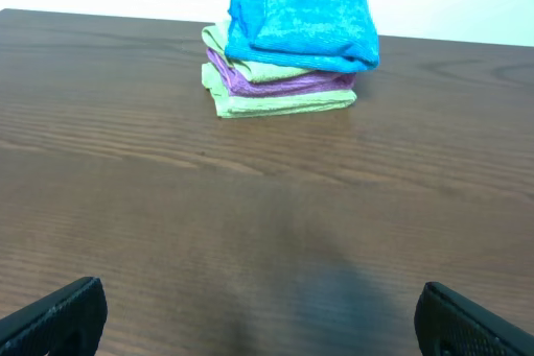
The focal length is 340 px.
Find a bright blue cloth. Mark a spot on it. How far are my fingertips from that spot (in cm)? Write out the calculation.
Where the fingertips would meet: pixel (255, 297), depth: about 9.5 cm
Bright blue cloth: pixel (303, 28), depth: about 32.4 cm
Ahead = object depth - fingertip depth = 32.4 - 9.5 = 22.9 cm
Right of the fingertips: about 4.4 cm
Down from the fingertips: about -17.6 cm
Straight-line distance = sqrt(ahead^2 + right^2 + down^2) = sqrt(22.9^2 + 4.4^2 + (-17.6)^2) = 29.2 cm
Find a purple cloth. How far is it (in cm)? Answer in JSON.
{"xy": [315, 81], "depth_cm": 35.9}
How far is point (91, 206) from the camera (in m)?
0.28
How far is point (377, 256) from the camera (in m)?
0.26
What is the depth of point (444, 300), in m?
0.08
